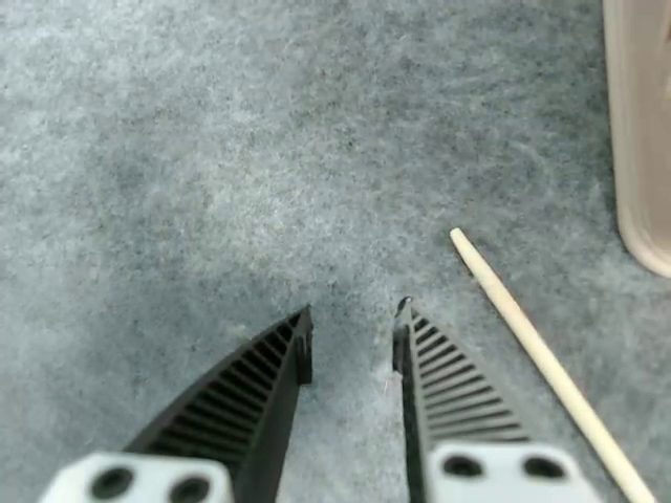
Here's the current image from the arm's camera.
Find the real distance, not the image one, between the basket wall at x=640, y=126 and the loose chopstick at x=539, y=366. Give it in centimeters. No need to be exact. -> 8
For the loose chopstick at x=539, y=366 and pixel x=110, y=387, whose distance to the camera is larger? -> pixel x=110, y=387
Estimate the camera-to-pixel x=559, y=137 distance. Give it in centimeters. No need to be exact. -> 15
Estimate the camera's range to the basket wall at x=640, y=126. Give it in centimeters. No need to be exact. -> 14
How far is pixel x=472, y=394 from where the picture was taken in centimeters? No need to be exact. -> 9
